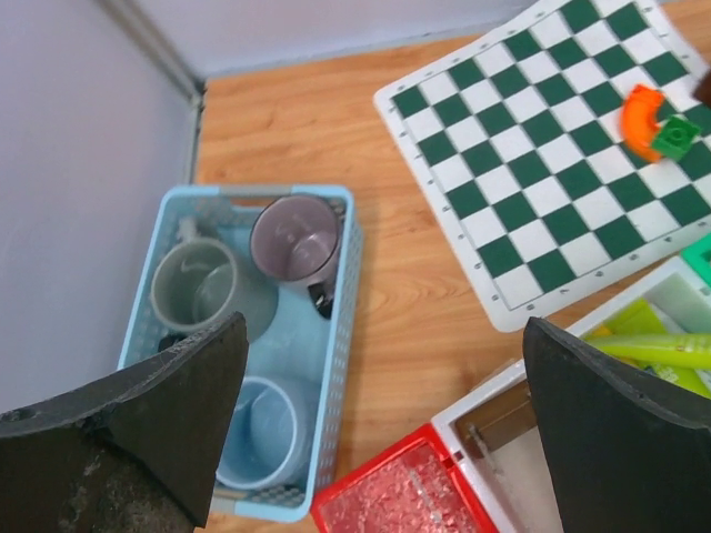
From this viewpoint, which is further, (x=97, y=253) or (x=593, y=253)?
(x=97, y=253)

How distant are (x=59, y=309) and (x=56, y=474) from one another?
47.3 cm

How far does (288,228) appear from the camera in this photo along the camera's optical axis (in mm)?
475

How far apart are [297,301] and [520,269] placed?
0.238m

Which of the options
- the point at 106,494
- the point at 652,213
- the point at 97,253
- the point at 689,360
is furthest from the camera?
the point at 97,253

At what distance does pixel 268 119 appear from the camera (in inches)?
24.61

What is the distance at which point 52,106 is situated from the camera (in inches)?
19.16

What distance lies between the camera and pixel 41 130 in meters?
0.471

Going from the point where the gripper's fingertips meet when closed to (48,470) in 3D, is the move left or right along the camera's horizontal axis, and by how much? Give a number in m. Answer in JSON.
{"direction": "left", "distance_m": 0.048}

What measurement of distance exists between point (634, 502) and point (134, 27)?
0.685 metres

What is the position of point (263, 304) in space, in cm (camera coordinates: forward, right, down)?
(50.3, -9.3, 4.0)

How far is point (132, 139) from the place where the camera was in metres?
0.590

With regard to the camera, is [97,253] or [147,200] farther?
[147,200]

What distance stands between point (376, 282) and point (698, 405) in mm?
437

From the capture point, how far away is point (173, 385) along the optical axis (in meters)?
0.099

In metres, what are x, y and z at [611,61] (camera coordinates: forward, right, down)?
(0.520, 0.289, -0.231)

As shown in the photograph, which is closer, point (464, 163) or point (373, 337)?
point (373, 337)

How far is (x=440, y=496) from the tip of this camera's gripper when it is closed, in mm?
258

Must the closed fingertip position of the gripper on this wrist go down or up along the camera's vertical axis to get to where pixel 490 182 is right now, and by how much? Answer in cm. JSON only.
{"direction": "up", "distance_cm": 11.0}

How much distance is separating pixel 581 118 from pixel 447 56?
18.1 centimetres

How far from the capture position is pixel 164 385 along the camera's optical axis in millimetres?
95

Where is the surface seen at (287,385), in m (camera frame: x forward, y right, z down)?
(0.422, -0.059, 0.104)

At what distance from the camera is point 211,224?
0.538 metres

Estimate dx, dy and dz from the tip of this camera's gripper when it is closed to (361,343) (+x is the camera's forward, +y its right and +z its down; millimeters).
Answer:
(349, -2, 61)

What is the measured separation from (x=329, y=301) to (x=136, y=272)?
0.884 ft

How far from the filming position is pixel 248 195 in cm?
49.2

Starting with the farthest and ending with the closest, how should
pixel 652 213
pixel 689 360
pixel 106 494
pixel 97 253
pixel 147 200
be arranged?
pixel 147 200, pixel 97 253, pixel 652 213, pixel 689 360, pixel 106 494
